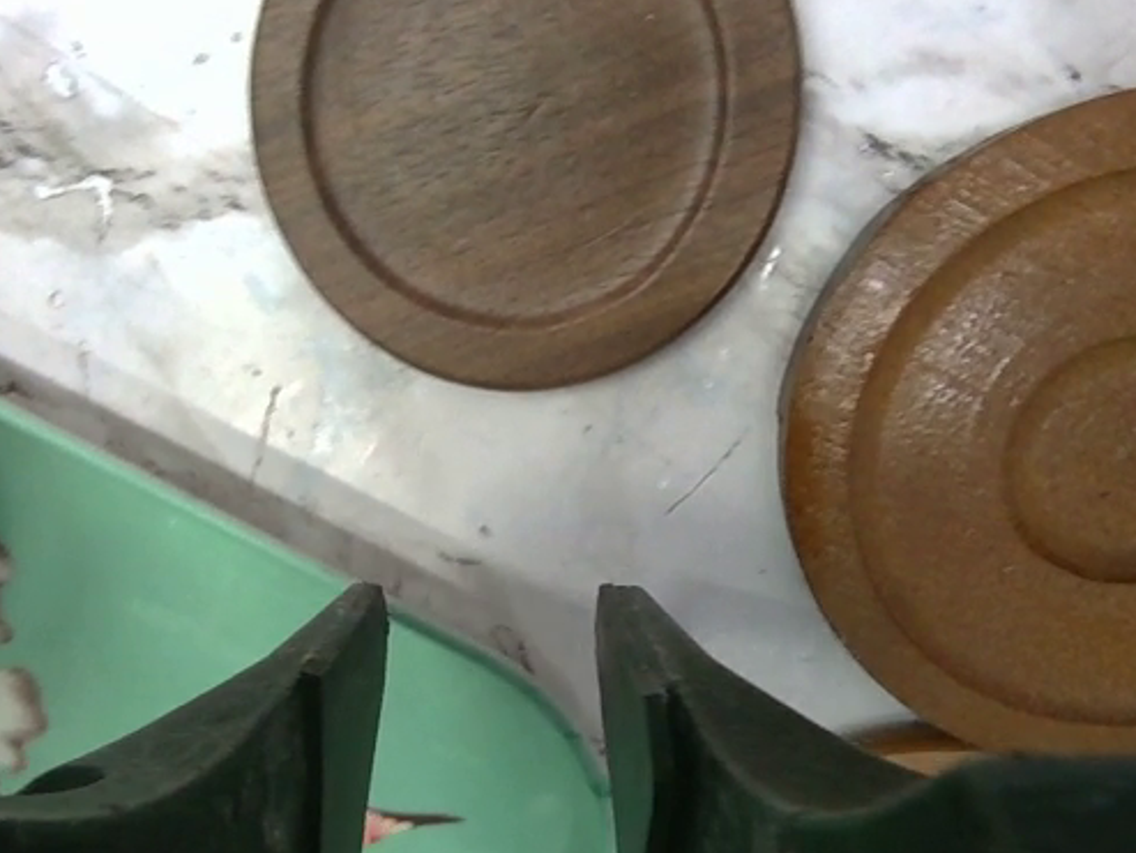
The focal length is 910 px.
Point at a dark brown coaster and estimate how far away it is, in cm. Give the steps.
Position in the image: (524, 137)
Edges: (259, 160), (789, 160)
Size in the image = 789 - 259 = 530 px
Real size ≈ 8.7 cm
Depth = focal length * real size / size in the image = 910 * 8.7 / 530 = 14.9 cm
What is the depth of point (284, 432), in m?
0.173
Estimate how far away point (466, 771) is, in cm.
18.5
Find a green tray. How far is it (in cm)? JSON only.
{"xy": [141, 598], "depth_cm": 18.8}
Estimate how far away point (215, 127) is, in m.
0.159
